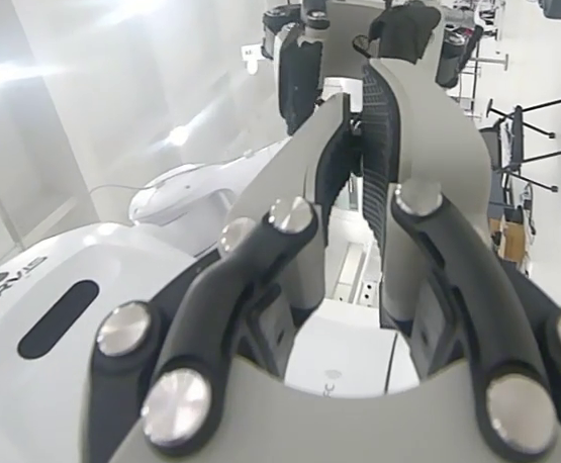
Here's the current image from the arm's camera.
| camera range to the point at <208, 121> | 6.6 m |
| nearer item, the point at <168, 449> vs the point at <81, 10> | the point at <168, 449> |
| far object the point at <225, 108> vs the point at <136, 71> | the point at <225, 108> |
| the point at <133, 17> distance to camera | 4.9 m |
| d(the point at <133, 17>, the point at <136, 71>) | 0.6 m |
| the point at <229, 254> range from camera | 0.1 m |
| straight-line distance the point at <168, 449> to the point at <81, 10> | 5.2 m |
